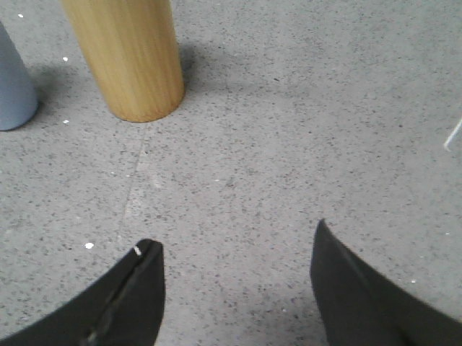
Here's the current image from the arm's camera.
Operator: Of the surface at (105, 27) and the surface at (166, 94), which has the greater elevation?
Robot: the surface at (105, 27)
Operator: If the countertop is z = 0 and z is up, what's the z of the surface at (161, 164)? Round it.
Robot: 0 cm
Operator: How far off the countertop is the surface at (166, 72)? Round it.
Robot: 5 cm
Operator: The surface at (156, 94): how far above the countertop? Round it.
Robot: 3 cm
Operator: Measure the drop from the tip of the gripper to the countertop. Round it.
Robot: 15 cm
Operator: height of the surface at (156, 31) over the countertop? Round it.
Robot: 9 cm
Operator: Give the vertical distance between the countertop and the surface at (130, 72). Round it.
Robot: 6 cm
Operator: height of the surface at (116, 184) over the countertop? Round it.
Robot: 0 cm
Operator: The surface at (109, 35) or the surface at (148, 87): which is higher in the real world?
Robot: the surface at (109, 35)
